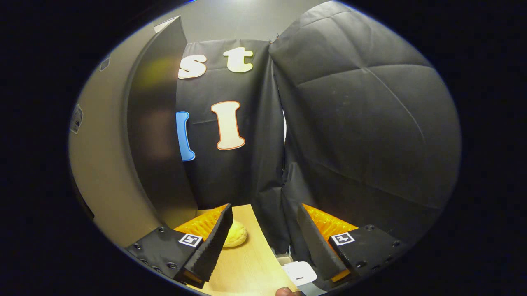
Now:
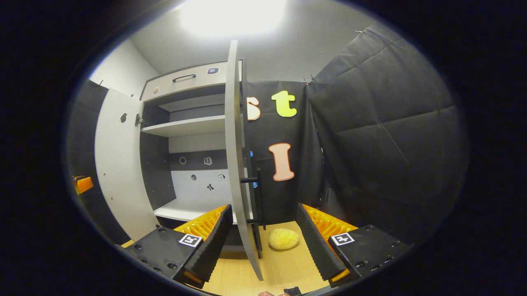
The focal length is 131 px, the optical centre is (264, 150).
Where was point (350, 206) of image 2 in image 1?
[320, 189]
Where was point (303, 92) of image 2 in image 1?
[265, 50]
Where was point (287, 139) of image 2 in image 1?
[236, 97]
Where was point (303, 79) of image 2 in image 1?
[267, 39]
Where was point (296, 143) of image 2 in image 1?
[249, 103]
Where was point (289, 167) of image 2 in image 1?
[237, 132]
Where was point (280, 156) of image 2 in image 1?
[226, 118]
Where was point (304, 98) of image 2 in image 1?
[265, 56]
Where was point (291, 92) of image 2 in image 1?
[250, 49]
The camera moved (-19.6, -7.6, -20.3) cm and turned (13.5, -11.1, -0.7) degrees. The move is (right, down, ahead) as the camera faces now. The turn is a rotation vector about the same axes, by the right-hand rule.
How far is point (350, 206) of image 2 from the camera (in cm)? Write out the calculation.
In image 1: (320, 189)
Lens distortion: too large to triangulate
Depth ≈ 65.1 cm
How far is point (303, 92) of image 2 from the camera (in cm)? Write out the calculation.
In image 1: (265, 50)
Lens distortion: too large to triangulate
Depth ≈ 110.7 cm
